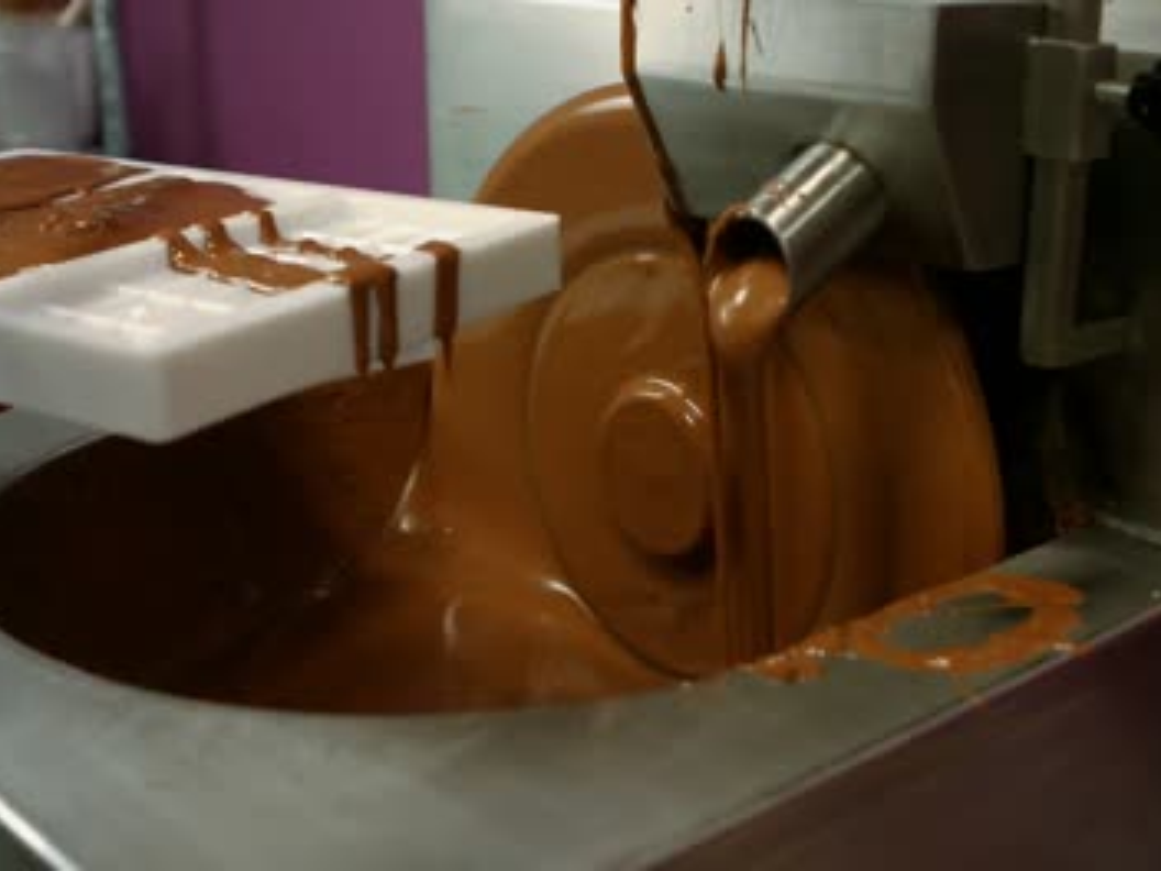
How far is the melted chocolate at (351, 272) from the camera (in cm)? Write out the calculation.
Edge pixels: (275, 218), (385, 369)
Physical size: about 8.2 cm
Size in pixels = sqrt((385 - 275)^2 + (369 - 218)^2) = 187 px
Focal length: about 1740 px
Distance from the camera = focal length * physical size / size in pixels = 1740 * 8.2 / 187 = 76.3 cm
